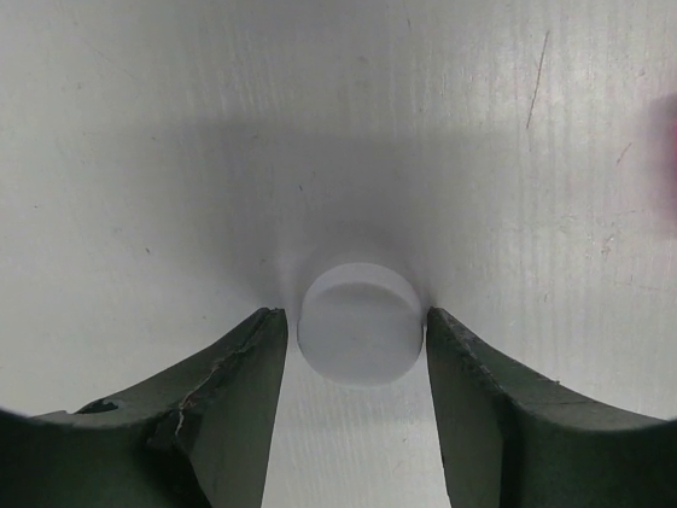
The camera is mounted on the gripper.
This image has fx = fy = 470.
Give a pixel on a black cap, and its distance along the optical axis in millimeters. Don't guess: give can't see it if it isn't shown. can't see it
